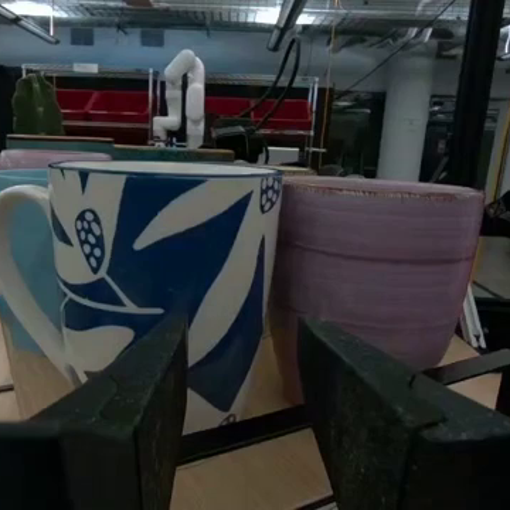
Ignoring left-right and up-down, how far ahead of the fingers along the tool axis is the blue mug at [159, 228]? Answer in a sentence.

The forward distance from the fingertips along the gripper's pointing direction to the blue mug at [159, 228] is 34 mm.

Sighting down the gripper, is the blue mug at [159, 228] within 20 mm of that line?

No.

